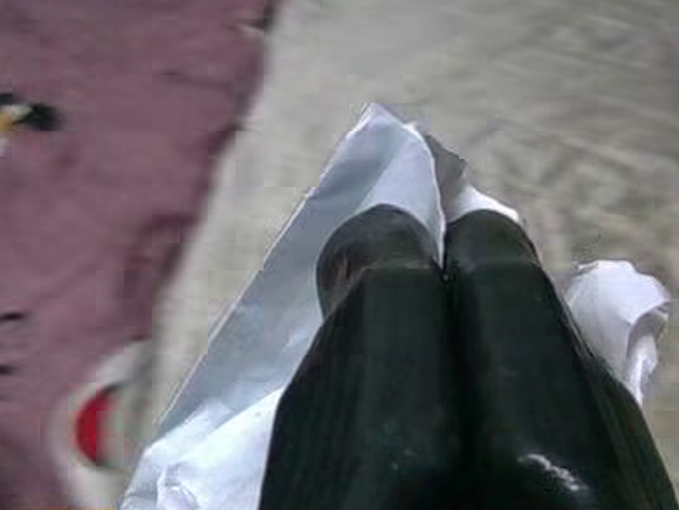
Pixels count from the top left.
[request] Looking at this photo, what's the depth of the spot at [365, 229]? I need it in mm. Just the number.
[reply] 94
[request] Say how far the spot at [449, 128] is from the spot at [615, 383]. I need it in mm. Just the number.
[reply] 718
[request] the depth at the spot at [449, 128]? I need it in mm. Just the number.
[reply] 764
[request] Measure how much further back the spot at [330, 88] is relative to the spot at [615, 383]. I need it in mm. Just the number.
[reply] 779
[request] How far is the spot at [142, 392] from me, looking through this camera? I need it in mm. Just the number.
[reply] 535
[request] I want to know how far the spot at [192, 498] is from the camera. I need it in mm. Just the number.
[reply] 97
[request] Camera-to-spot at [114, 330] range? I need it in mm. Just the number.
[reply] 547
